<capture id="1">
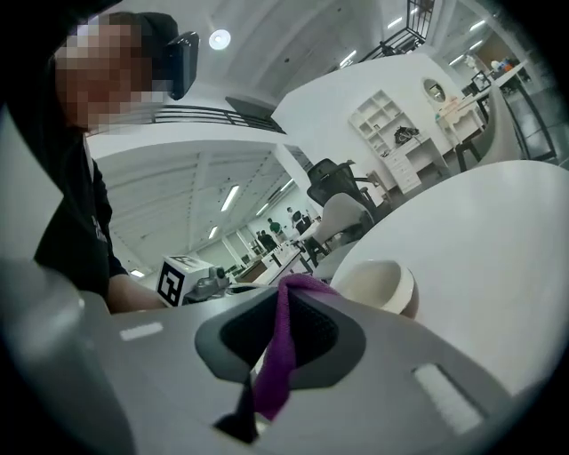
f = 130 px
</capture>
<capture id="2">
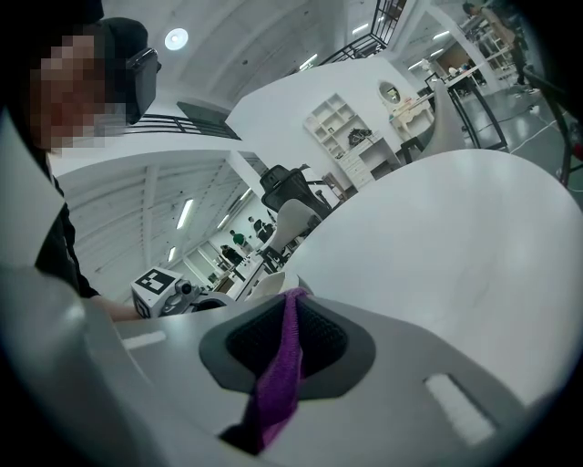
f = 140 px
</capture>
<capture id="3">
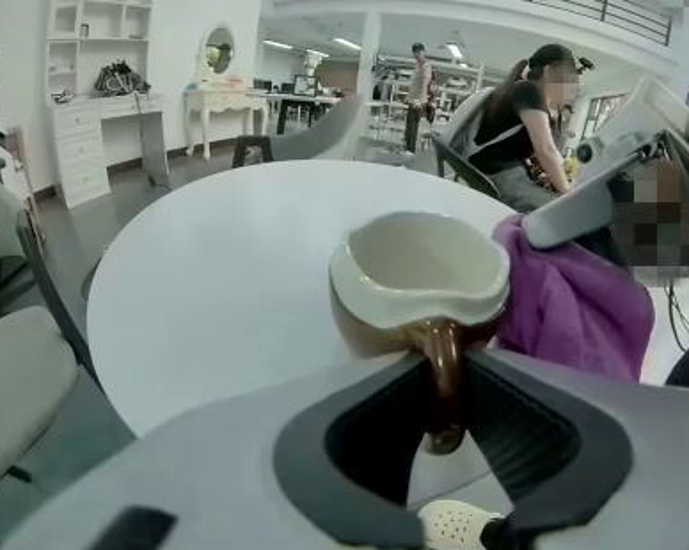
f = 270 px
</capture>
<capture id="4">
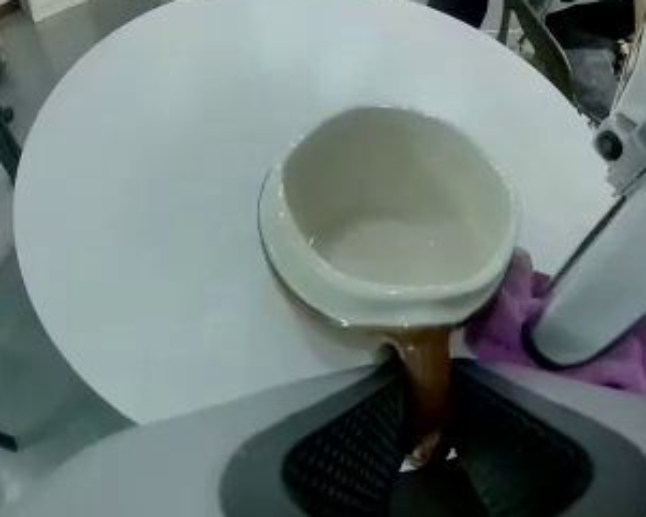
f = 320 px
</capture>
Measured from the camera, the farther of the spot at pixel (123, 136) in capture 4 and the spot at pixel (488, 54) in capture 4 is the spot at pixel (488, 54) in capture 4.
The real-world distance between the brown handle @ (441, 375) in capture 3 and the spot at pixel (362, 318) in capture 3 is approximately 4 cm.
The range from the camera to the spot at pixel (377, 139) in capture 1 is 205 cm.
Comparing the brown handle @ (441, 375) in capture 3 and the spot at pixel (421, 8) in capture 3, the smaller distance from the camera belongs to the brown handle @ (441, 375) in capture 3.
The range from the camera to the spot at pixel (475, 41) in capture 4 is 30 cm.
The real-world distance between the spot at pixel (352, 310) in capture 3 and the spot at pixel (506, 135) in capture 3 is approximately 96 cm.
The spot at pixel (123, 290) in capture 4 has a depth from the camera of 17 cm.
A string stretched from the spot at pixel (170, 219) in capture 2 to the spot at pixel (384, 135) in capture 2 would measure 518 cm.
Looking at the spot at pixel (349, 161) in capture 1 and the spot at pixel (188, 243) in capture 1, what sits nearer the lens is the spot at pixel (349, 161) in capture 1.
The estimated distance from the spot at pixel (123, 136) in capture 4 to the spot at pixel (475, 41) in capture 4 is 37 cm.
